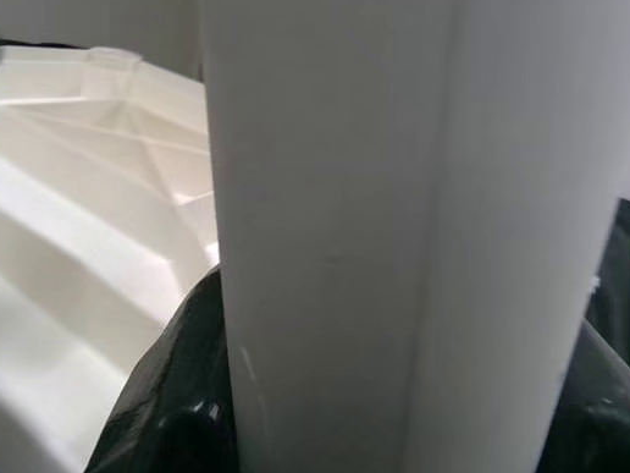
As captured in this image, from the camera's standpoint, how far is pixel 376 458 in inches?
2.25

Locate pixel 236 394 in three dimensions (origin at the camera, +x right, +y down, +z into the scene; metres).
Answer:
(-0.010, 0.019, 0.060)

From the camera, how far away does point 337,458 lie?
58 millimetres

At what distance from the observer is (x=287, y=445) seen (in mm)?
59

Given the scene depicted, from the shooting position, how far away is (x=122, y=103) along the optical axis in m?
0.462

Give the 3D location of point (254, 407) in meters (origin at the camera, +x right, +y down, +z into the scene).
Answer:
(-0.007, 0.020, 0.059)

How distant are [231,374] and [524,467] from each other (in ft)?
0.119

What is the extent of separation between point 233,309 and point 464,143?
0.105ft

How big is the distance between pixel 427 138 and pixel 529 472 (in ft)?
0.137

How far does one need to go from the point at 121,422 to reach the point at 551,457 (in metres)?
0.051

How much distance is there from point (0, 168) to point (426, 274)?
0.305 metres

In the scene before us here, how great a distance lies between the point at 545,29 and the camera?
0.151ft

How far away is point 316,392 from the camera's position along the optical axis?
0.056 m

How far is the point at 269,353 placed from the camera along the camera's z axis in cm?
5.6

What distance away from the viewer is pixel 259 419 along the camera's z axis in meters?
0.059

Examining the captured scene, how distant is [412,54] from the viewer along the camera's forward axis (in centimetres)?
4.7

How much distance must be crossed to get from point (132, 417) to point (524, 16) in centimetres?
6.0

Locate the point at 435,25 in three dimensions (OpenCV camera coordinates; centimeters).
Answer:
(1.1, -2.0, 4.6)
